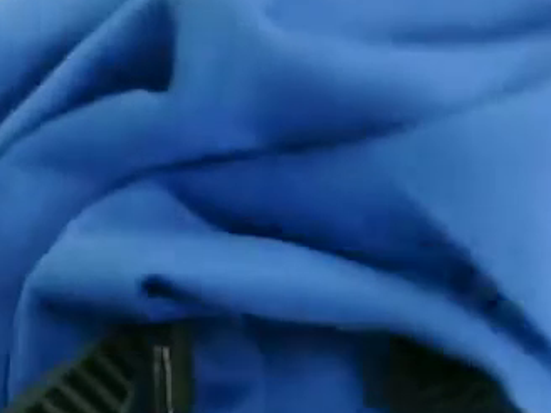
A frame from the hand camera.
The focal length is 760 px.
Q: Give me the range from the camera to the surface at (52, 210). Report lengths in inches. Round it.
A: 5 inches.
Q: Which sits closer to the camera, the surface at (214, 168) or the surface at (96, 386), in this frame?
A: The surface at (96, 386).
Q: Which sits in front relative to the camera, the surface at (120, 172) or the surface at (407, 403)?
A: The surface at (407, 403).
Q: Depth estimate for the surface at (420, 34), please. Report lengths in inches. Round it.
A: 5 inches.
